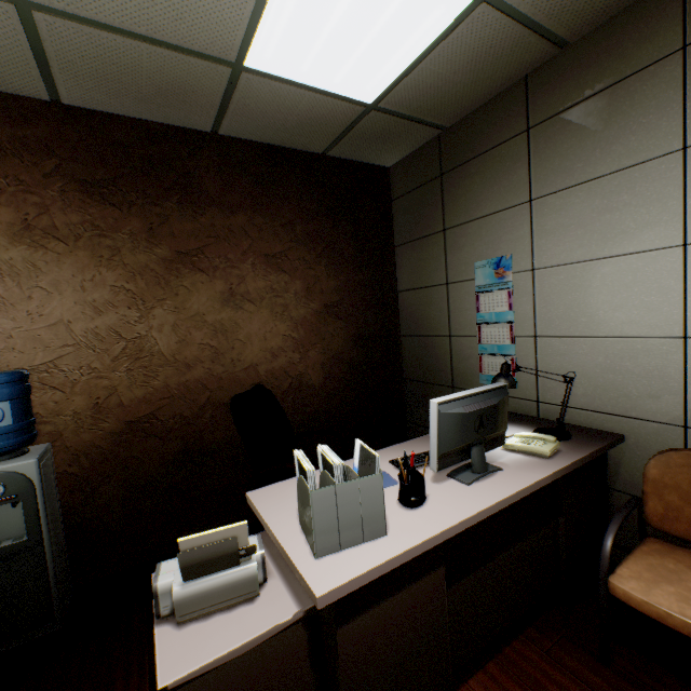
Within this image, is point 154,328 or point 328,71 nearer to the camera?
point 328,71

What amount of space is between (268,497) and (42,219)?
234 cm

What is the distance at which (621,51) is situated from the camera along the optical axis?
1947mm

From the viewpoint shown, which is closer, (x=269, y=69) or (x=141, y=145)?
(x=269, y=69)

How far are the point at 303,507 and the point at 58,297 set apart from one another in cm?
226

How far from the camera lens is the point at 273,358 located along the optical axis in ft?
10.2

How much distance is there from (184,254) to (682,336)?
3.27 metres

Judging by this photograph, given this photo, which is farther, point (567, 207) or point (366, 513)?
point (567, 207)

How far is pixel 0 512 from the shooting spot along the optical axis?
1943 mm

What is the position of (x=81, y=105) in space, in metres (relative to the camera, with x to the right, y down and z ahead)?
(-1.79, -1.63, 2.35)

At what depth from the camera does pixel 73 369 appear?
2381 mm

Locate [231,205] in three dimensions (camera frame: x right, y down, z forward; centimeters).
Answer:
(-95, -117, 289)

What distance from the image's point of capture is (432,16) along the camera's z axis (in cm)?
187

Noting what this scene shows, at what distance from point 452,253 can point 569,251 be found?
0.99 m

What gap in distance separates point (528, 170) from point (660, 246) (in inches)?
39.3

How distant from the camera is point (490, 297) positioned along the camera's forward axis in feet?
9.23

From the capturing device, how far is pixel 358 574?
3.67 ft

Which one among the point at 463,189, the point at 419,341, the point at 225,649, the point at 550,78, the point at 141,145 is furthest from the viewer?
the point at 419,341

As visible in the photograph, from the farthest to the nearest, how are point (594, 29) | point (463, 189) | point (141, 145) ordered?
point (463, 189)
point (141, 145)
point (594, 29)

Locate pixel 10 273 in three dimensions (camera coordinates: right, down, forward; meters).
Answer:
(-2.14, -0.46, 2.21)

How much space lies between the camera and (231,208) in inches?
114

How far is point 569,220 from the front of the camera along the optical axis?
7.43ft

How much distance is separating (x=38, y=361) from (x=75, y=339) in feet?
0.79
